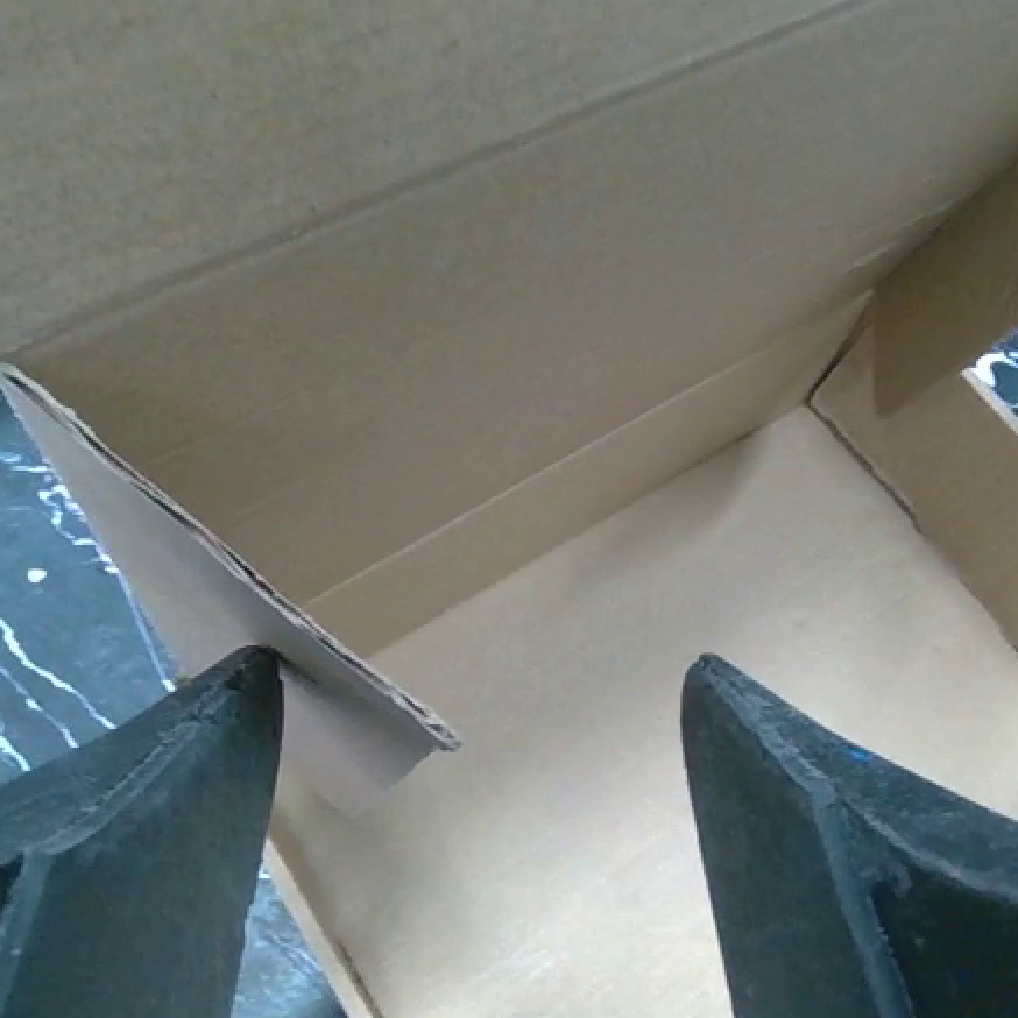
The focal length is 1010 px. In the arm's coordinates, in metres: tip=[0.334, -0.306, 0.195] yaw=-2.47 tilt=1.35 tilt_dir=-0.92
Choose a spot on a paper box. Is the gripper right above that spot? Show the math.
Paper box: pixel (488, 287)
Going straight down, the gripper lands at: (423, 872)
Offset right in the image ≈ 0.000 m
Offset up in the image ≈ 0.054 m
Image right, in the arm's axes = (cos(yaw), sin(yaw)) = (cos(-2.47), sin(-2.47)) = (-0.783, -0.622)
Image up, in the arm's axes = (-sin(yaw), cos(yaw)) = (0.622, -0.783)
Move = offset right × image right + offset up × image up = 0.000 × (-0.783, -0.622) + 0.054 × (0.622, -0.783) = (0.034, -0.042) m
New position = tip + move = (0.334, -0.306) + (0.034, -0.042) = (0.368, -0.348) m
Distance to move = √(0.034² + (-0.042)²) = 0.054 m
Lined up (within 0.02 m)? 0.054 ≥ 0.02, so no
